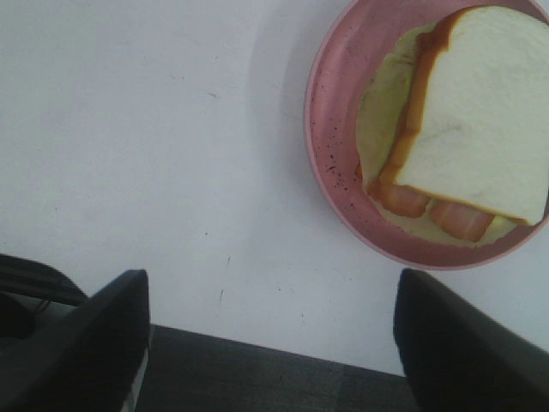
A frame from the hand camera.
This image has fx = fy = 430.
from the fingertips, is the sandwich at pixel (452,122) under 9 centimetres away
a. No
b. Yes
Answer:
a. No
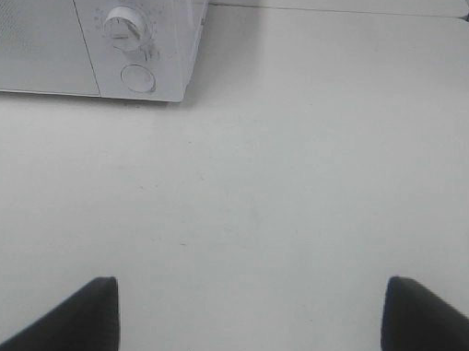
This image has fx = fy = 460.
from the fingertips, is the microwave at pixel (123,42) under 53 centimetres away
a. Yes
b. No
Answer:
a. Yes
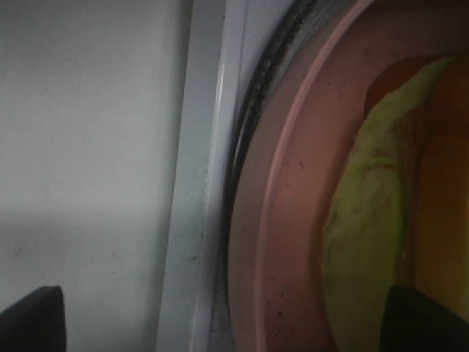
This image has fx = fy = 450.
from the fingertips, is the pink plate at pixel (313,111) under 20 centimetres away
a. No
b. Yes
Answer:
b. Yes
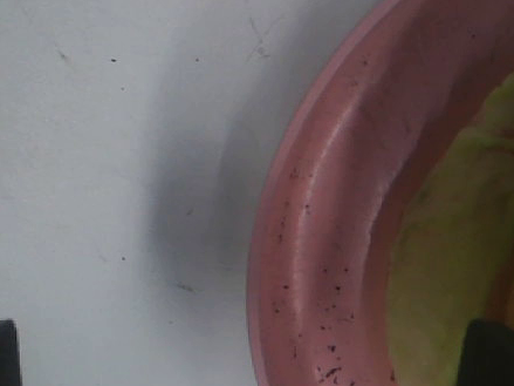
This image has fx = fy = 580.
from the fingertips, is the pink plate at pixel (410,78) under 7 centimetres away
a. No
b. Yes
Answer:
a. No
